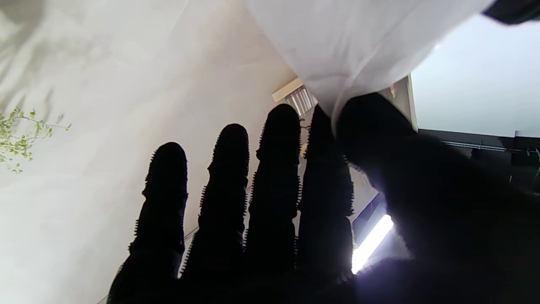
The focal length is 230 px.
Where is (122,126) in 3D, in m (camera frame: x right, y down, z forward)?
(-0.315, -0.054, 0.516)

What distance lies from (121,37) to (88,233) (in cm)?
44.2

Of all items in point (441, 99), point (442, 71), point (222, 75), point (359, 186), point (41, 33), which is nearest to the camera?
point (41, 33)

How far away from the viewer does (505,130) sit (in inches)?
93.56

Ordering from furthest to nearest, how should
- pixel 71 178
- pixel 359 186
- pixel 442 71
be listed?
pixel 442 71, pixel 359 186, pixel 71 178

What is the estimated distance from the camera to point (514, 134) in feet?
7.832

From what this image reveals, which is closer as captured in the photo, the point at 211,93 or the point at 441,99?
the point at 211,93

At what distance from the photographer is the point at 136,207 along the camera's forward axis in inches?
22.41

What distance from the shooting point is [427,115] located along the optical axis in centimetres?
253.7

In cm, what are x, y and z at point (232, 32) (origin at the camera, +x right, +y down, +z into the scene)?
(-7.7, -30.6, 59.6)

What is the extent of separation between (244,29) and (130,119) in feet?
1.199

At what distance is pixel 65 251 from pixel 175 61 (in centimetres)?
49.6

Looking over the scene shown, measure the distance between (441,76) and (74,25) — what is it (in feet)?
8.395

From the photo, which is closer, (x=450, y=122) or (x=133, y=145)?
(x=133, y=145)

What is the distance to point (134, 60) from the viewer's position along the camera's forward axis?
0.503 meters

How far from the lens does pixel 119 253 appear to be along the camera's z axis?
569 mm

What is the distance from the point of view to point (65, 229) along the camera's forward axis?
496 millimetres

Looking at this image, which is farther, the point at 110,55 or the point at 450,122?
the point at 450,122

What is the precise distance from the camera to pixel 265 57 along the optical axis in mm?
643

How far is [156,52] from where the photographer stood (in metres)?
0.523

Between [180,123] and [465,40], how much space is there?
2.189 m

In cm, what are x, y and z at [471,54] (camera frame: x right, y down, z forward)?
(163.2, -75.5, 177.3)

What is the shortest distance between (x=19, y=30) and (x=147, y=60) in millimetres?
208
